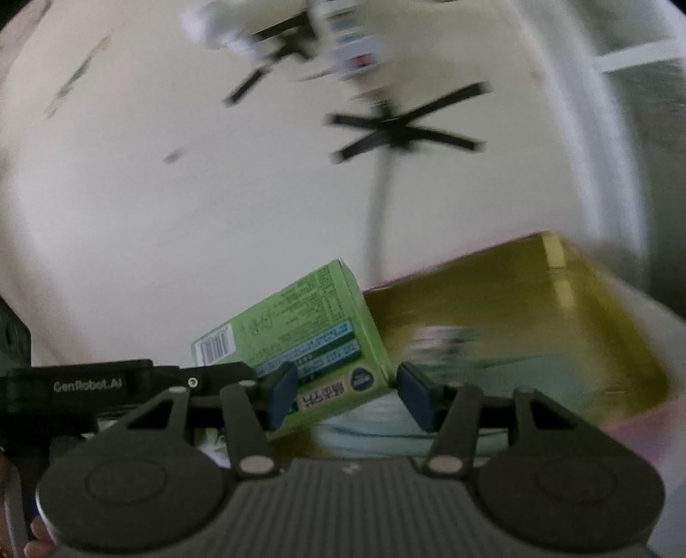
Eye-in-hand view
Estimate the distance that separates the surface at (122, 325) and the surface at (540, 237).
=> I get 74.9cm.
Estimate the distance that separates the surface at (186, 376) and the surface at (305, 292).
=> I get 7.0cm.
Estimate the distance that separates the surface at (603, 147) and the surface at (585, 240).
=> I get 15.6cm.
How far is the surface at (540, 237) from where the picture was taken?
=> Roughly 34.1cm.
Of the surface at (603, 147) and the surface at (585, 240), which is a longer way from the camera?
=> I think the surface at (585, 240).
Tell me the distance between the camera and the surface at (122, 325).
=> That's 54.3cm.
